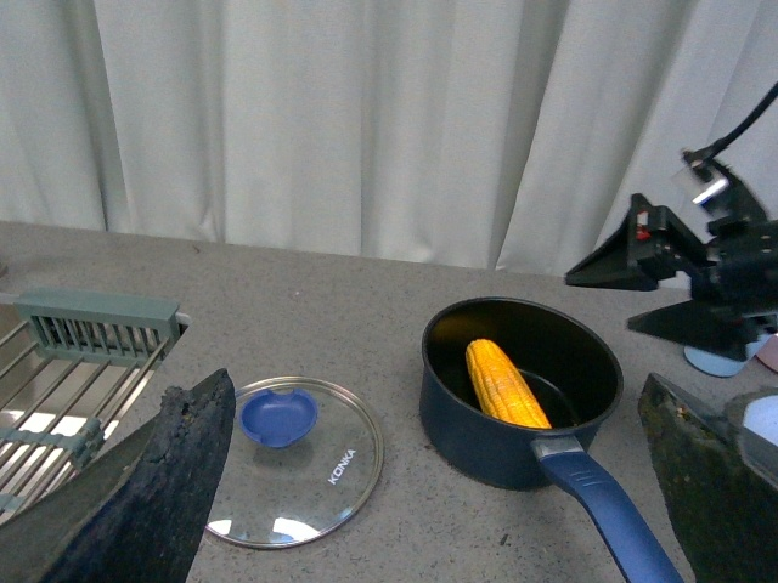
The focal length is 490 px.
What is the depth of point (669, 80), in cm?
53.7
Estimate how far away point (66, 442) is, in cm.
46.7
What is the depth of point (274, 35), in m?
0.56
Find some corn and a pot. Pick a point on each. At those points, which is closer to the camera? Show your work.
Corn: pixel (503, 394), depth ≈ 41.2 cm
Pot: pixel (571, 369), depth ≈ 47.3 cm
Compare the depths: 41.2 < 47.3
Answer: corn
